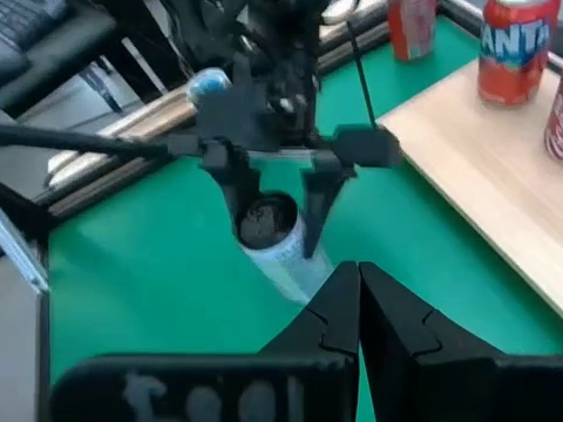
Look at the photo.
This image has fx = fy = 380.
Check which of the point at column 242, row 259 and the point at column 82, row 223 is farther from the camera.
The point at column 82, row 223 lies farther out.

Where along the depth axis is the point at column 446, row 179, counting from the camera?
Approximately 38.4 cm.

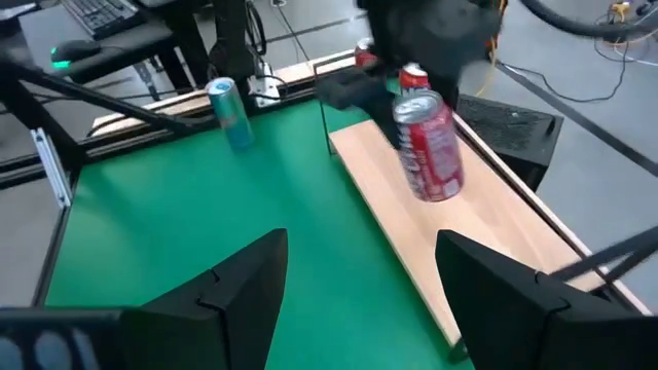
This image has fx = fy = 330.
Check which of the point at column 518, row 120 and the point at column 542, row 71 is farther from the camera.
The point at column 542, row 71 lies farther out.

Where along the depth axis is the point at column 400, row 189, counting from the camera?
Approximately 50.8 cm.

